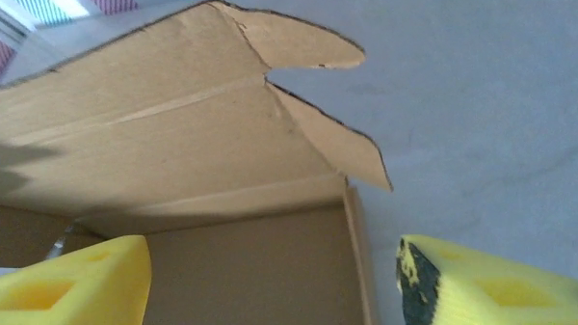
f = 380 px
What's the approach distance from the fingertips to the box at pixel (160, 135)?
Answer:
That'd be 111mm.
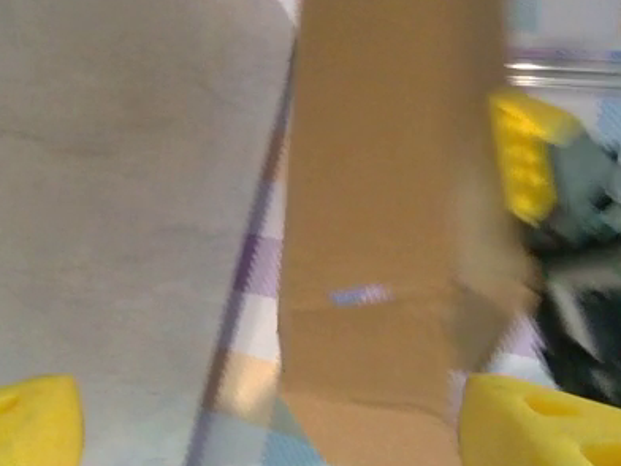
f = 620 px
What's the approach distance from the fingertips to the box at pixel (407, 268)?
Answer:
That'd be 165mm.
